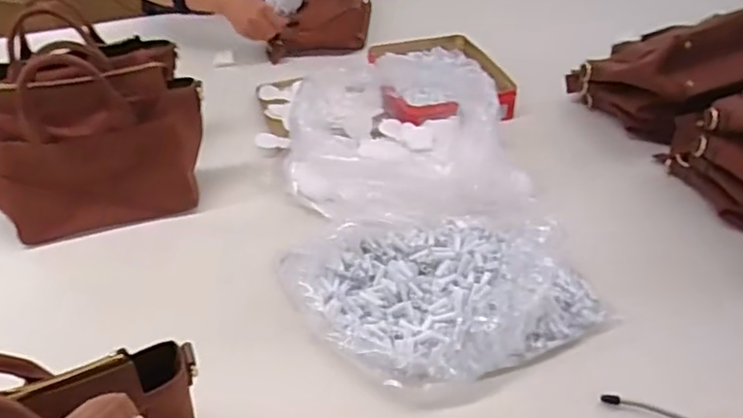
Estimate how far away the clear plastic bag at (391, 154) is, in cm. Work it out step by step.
Edge pixels: (286, 176), (527, 176)
Actual size: about 35.7 cm
Size in pixels = 527 - 286 = 241 px
Focal length: about 630 px
Distance = focal length * actual size / size in pixels = 630 * 35.7 / 241 = 93.3 cm
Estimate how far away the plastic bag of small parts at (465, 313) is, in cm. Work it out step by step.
Edge pixels: (297, 307), (598, 298)
Actual size: about 35.0 cm
Size in pixels = sqrt((598 - 297)^2 + (307 - 298)^2) = 301 px
Distance = focal length * actual size / size in pixels = 630 * 35.0 / 301 = 73.3 cm
